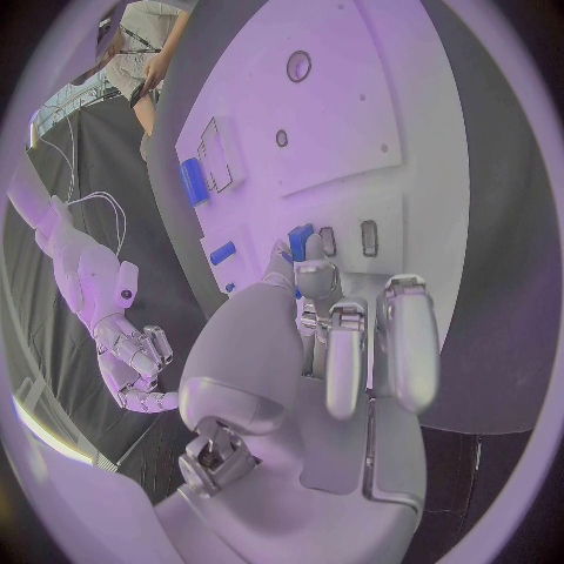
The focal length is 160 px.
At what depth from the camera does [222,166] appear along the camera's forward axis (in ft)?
0.507

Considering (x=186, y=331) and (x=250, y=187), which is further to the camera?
(x=186, y=331)

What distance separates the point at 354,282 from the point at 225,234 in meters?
0.185

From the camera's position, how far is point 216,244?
254 mm

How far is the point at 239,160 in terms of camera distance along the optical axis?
0.154m

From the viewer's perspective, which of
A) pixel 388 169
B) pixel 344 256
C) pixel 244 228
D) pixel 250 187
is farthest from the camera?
pixel 244 228

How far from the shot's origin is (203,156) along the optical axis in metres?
0.173

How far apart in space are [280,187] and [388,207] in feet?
0.310

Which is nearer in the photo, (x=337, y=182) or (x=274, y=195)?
(x=337, y=182)

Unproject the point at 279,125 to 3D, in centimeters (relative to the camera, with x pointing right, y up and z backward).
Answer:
(-0.4, 10.9, -11.0)

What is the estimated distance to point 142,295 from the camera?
776 millimetres

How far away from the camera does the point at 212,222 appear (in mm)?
255

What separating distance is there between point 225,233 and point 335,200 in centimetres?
16.7

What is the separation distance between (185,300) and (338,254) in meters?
1.201

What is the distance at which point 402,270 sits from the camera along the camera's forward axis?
10.8 centimetres

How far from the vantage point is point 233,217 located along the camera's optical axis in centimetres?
21.3

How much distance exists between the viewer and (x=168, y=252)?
89.6cm

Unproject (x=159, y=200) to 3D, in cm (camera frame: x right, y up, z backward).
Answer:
(-44.2, 23.9, -42.9)

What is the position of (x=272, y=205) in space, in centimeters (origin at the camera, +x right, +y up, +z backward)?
(-1.3, 6.8, -16.1)

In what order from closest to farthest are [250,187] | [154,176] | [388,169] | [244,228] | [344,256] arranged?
[388,169], [344,256], [250,187], [244,228], [154,176]

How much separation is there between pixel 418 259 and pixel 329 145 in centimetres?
9.6

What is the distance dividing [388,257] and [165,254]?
1.172 m

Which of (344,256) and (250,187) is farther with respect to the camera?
(250,187)
